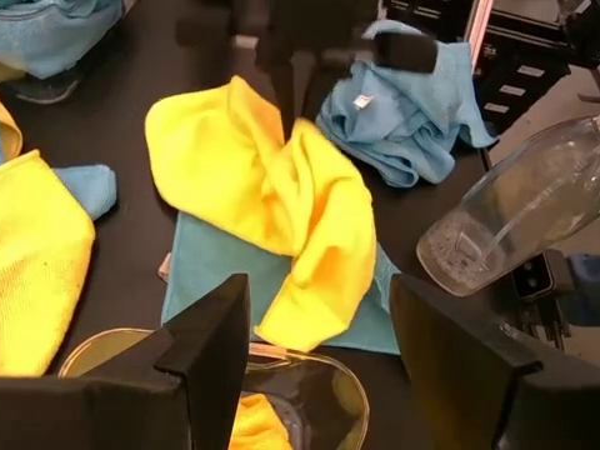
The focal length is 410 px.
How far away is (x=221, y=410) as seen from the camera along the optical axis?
77 millimetres

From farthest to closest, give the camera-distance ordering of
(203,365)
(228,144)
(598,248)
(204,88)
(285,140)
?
(598,248) → (204,88) → (228,144) → (285,140) → (203,365)

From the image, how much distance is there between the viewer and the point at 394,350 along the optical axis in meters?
0.360

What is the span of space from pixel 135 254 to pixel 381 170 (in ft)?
0.883

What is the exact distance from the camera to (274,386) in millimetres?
321

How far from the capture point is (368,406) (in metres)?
0.336

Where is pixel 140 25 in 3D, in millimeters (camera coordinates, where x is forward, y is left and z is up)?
(486, 195, 244)

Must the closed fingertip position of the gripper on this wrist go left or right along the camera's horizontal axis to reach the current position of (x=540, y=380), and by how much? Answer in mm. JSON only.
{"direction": "right", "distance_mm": 28}

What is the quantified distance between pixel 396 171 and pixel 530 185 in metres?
0.165

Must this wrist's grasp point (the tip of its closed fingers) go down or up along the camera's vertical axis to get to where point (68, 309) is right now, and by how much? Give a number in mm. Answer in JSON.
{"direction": "down", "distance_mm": 44}

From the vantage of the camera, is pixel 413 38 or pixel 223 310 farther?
pixel 413 38

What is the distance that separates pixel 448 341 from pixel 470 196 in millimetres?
297

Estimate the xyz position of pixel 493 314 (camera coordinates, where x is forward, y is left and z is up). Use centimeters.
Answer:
(41.2, -19.4, -9.0)

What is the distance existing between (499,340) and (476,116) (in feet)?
1.620

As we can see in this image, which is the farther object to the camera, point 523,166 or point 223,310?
point 523,166

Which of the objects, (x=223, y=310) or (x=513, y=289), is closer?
(x=223, y=310)

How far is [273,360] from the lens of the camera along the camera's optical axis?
1.068ft

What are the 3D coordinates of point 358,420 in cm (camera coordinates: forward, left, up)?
(32.3, -4.6, -15.6)

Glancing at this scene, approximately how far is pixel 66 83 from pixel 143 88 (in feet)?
0.250

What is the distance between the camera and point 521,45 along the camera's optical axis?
653mm

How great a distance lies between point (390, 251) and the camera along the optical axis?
0.418 metres

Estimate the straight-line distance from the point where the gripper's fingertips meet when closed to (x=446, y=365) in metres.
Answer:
0.039

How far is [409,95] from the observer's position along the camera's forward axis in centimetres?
45.7

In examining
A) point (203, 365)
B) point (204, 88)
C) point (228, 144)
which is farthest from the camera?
point (204, 88)

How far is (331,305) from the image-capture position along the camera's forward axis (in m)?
0.329

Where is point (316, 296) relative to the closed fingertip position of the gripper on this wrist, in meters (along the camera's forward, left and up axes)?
(0.218, -0.008, -0.038)

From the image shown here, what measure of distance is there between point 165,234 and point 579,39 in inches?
28.08
